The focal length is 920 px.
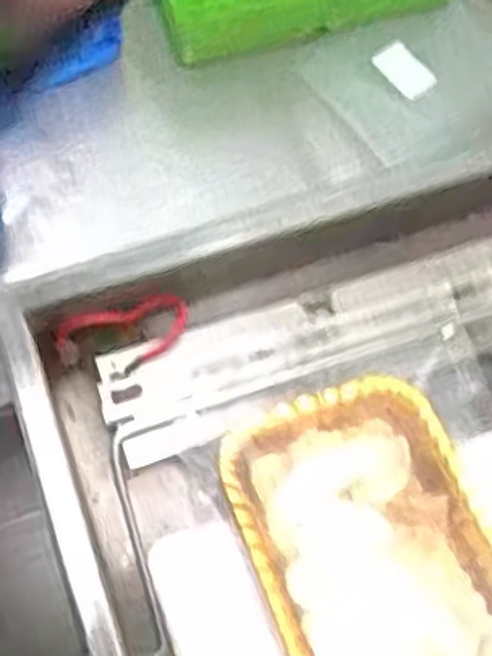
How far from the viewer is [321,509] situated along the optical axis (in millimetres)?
491

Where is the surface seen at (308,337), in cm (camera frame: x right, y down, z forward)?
(3.4, 0.5, 52.3)

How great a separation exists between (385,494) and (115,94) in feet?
1.852

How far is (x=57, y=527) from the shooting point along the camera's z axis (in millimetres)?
514

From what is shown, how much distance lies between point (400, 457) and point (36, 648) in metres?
0.848

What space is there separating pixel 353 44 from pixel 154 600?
2.174 ft

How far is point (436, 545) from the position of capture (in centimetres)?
49.2

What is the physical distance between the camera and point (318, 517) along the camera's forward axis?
0.489 metres

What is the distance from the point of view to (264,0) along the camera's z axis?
854 millimetres

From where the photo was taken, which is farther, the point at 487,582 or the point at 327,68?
the point at 327,68

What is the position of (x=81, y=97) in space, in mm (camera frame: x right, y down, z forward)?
(-164, -230, 905)

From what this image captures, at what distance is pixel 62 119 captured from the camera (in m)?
0.891

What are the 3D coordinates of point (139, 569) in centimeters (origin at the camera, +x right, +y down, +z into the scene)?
(-5.9, 13.3, 50.7)

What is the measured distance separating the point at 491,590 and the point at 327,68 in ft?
2.069

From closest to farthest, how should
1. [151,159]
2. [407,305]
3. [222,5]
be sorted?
[407,305]
[222,5]
[151,159]

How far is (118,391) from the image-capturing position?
0.502 m

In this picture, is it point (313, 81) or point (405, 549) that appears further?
point (313, 81)

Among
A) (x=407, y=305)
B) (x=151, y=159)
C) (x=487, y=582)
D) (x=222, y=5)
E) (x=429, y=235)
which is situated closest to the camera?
(x=487, y=582)

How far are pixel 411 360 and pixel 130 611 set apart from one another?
21.0 centimetres

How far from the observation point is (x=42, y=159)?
0.895 meters

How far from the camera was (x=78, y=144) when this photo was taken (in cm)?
91.0

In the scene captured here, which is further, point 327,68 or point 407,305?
point 327,68

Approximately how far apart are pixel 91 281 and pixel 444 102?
0.593m
